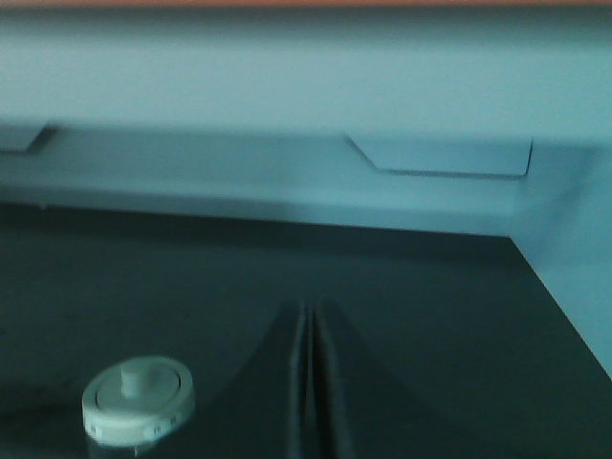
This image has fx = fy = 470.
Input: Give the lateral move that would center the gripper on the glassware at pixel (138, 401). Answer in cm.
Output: Left by 12.0cm.
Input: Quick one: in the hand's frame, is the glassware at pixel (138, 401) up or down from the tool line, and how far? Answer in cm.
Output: Down by 18.2cm.
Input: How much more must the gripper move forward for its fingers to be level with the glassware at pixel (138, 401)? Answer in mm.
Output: 173mm.
